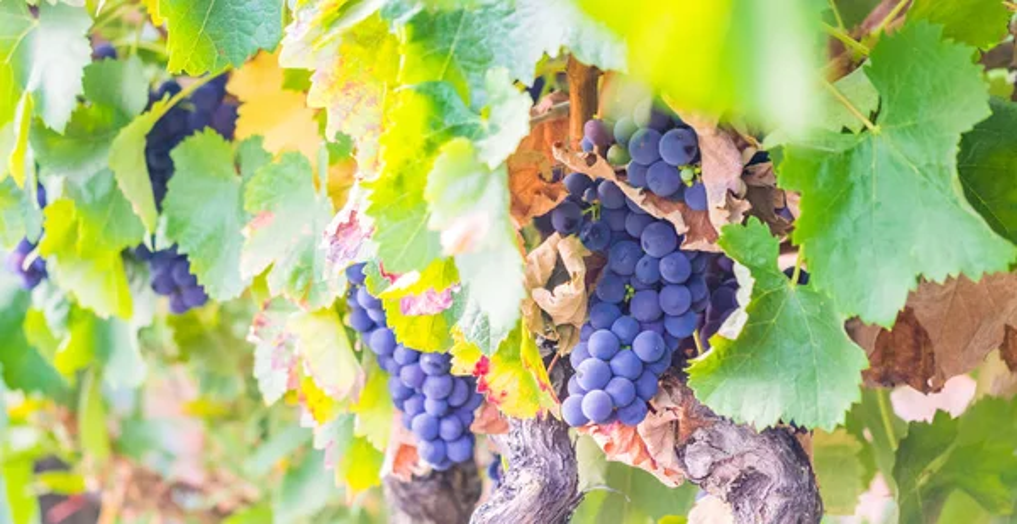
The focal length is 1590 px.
[request] For this photo, is point (468, 414) or the brown dried leaf located at (646, 199) closer to the camera?
[reply] the brown dried leaf located at (646, 199)
[request] Say which is more distant from the camera: the grape leaf located at (894, 182) or the yellow leaf located at (272, 109).
[reply] the yellow leaf
[request] Could you estimate how far the bunch of grapes located at (634, 302) is from the camera? Roughly is fine.
[reply] 71 cm
[request] Depth of point (921, 217) from the viewer? Roughly is fine.
[reply] 64 cm
[request] How far does the camera sit from point (648, 243)? Roughly is fine.
[reply] 71 cm
[request] From where this photo was taken, how far away is point (288, 248)? Roughly is fine.
[reply] 83 cm
[request] Find the real distance, not the image one, between the brown dried leaf located at (646, 199) and the yellow leaf located at (272, 109). Roughly is fine.
[reply] 29 cm
